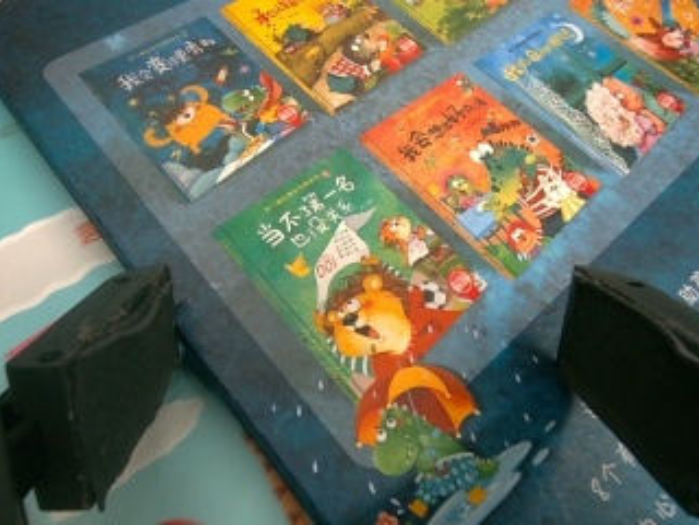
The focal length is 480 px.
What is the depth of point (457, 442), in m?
0.09
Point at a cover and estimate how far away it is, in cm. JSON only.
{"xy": [586, 88], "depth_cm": 15.3}
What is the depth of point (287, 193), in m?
0.12
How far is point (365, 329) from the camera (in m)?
0.10
